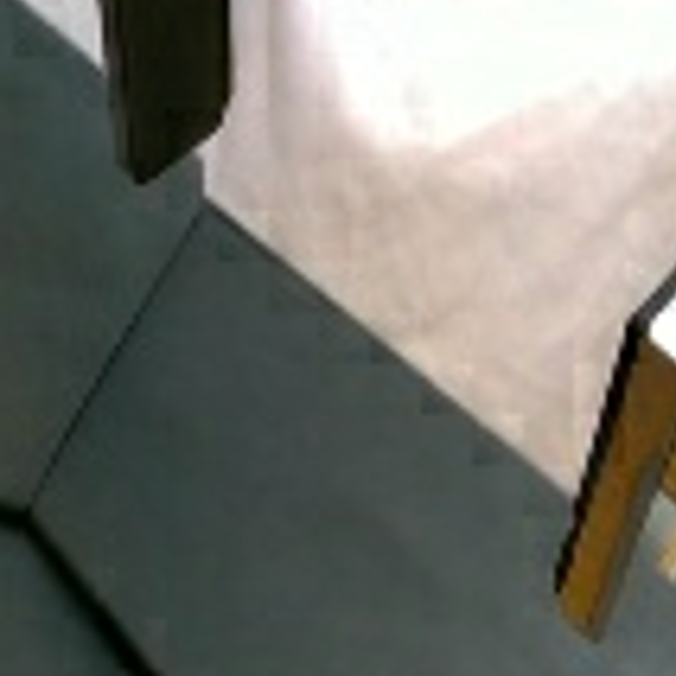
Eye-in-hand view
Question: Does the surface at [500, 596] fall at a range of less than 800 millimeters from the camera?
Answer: Yep.

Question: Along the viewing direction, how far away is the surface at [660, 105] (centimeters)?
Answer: About 60.8 centimeters.

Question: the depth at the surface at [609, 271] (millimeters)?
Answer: About 597 millimeters.

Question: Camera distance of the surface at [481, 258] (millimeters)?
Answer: About 631 millimeters.

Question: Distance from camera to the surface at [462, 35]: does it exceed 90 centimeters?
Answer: Nope.

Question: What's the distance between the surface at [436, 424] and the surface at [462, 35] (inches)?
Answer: About 9.9 inches.

